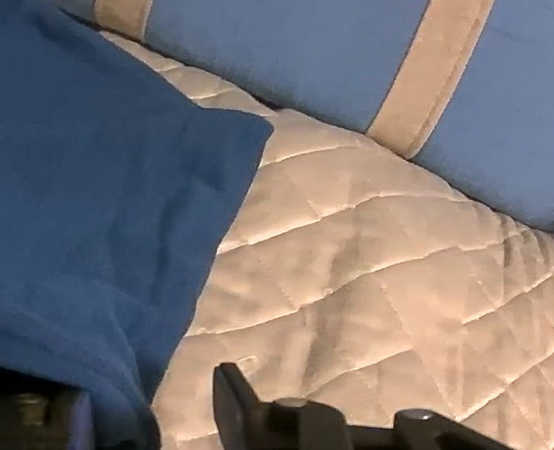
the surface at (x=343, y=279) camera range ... 0.303 metres
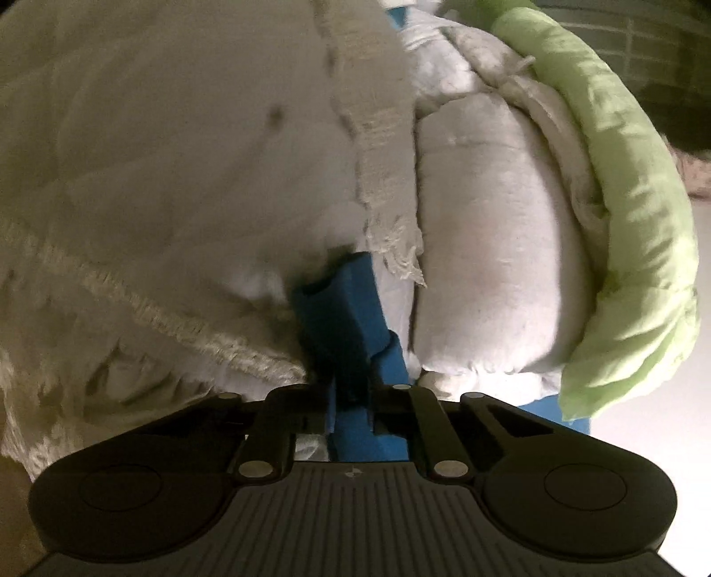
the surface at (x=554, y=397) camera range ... 0.558 metres
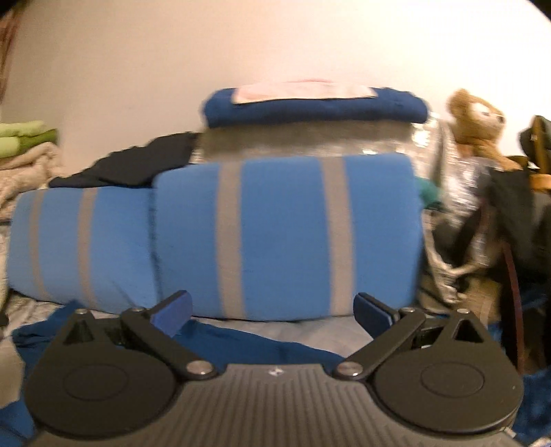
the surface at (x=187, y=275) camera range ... 0.517 metres
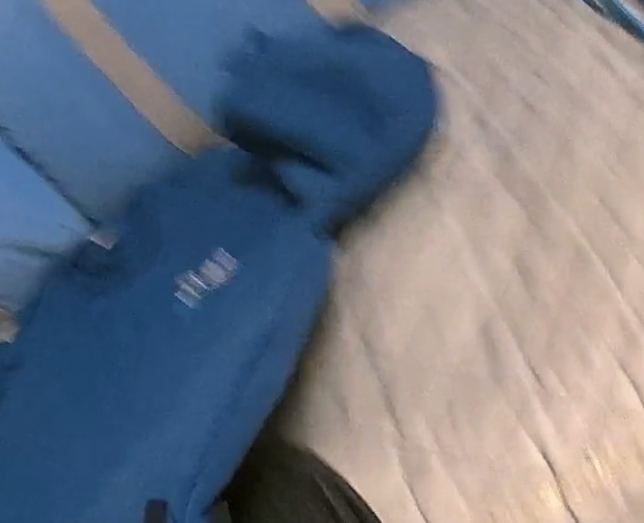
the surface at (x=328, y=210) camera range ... 0.518 metres
